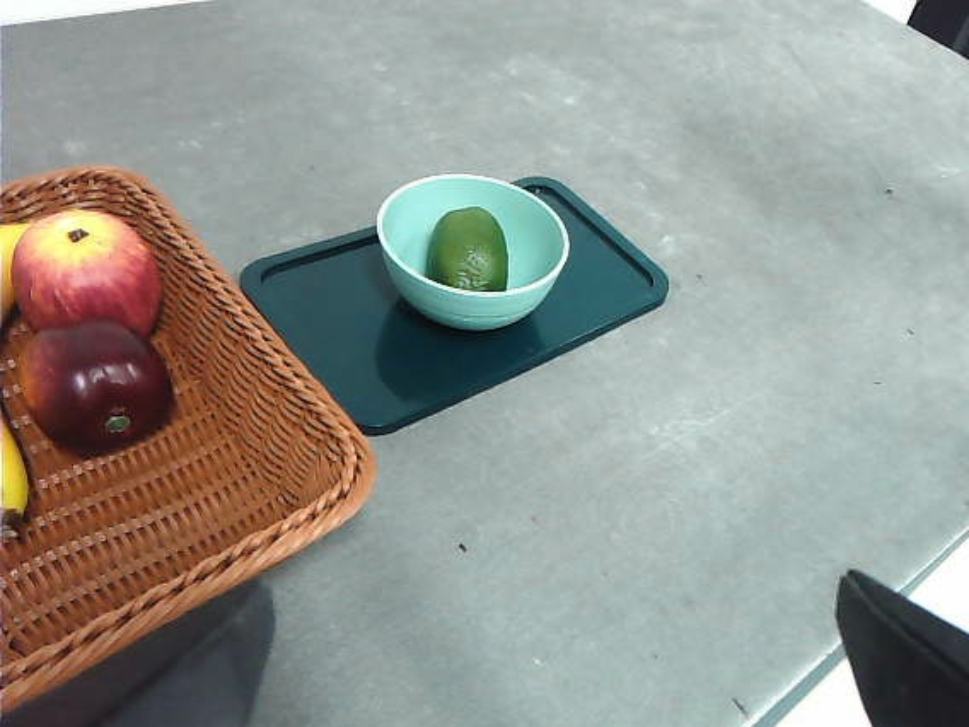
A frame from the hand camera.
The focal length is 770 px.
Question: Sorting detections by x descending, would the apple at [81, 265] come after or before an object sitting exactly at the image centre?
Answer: after

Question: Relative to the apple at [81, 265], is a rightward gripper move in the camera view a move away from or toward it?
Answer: away from

